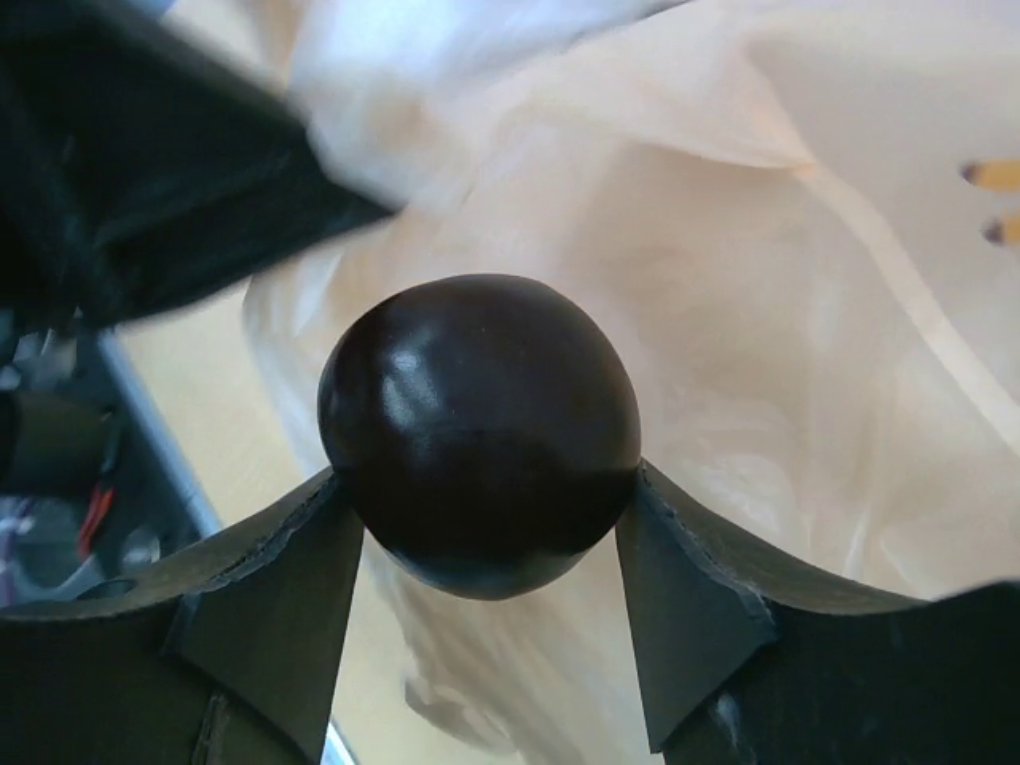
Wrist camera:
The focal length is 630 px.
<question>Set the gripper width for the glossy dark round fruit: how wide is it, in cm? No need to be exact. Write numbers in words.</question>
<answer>Six centimetres</answer>
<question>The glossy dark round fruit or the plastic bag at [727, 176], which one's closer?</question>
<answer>The glossy dark round fruit</answer>
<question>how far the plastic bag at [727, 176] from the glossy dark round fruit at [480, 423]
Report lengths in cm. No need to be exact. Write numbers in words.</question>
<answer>Twenty-one centimetres</answer>
